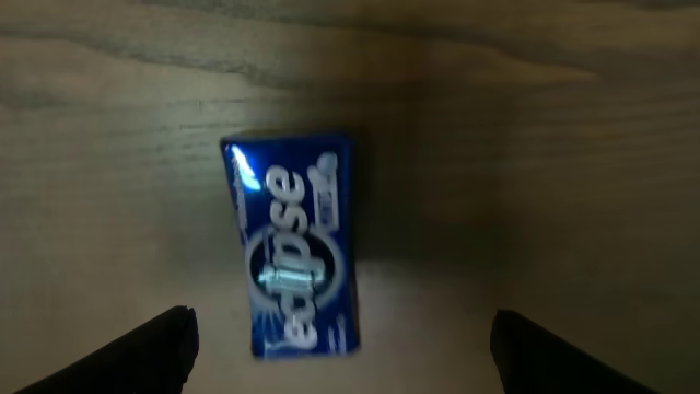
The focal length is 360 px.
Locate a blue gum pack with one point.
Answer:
(293, 246)

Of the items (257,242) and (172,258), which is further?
(172,258)

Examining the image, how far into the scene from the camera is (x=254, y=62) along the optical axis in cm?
11.3

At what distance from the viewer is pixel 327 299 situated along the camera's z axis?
114mm

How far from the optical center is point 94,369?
62 millimetres

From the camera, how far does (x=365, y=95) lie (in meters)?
0.118

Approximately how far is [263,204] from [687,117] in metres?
0.147

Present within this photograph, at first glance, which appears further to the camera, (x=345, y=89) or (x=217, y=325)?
(x=217, y=325)

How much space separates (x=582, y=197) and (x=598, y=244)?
2.1cm

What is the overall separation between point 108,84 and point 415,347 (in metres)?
0.144

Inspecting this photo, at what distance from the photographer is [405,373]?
14.8 centimetres

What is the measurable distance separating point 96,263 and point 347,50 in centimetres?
11.5

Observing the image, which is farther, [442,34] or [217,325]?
[217,325]

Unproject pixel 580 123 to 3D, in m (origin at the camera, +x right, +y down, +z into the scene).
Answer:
(0.080, -0.027, 0.123)

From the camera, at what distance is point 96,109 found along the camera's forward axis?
113mm

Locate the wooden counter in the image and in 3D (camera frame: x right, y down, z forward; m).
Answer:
[525,164], at (0.063, -0.013, 0.126)

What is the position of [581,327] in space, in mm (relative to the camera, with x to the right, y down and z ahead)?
(96, 52, 146)

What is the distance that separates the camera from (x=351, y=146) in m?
0.106

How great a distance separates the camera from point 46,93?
0.111 m
